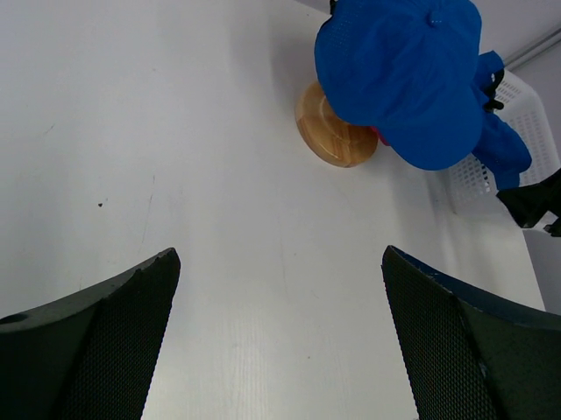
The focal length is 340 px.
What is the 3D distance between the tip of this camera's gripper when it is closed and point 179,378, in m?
0.268

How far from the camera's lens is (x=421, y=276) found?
10.4cm

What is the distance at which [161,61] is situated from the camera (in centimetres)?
44.7

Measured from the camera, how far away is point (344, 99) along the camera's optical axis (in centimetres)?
41.9

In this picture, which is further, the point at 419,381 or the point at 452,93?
the point at 452,93

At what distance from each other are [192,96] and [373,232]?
0.335 metres

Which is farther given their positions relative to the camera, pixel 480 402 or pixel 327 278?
pixel 327 278

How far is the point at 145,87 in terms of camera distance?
1.395 ft

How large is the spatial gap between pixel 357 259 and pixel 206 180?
9.71 inches

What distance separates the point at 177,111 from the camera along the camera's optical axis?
1.431 feet

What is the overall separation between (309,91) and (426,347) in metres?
0.503

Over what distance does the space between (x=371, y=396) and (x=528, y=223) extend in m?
0.321

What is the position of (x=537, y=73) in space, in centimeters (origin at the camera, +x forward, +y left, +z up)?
(82.5, -63.3, 34.9)

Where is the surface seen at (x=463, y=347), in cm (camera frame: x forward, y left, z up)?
(8.0, -4.3, -3.2)

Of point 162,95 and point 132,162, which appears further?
point 162,95

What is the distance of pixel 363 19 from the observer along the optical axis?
14.41 inches

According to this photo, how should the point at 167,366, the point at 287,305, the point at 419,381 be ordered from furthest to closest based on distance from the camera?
the point at 287,305, the point at 167,366, the point at 419,381

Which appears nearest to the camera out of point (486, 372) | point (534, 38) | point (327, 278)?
point (486, 372)

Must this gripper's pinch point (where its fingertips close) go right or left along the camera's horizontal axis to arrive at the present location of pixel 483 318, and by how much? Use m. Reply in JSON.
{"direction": "right", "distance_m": 0.045}

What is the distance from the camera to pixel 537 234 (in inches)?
30.83

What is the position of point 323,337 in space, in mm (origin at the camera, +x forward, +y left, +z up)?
(439, -53, -160)

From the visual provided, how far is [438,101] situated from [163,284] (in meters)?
0.383

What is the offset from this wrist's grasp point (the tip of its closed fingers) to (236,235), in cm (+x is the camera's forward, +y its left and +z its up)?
(27.4, 5.5, -1.0)

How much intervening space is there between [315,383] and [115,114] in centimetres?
40.4

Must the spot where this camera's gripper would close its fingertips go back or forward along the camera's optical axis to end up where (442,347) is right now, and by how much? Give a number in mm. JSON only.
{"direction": "back", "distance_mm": 59}

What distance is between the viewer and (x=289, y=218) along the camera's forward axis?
46.9 cm

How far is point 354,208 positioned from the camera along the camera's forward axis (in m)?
0.534
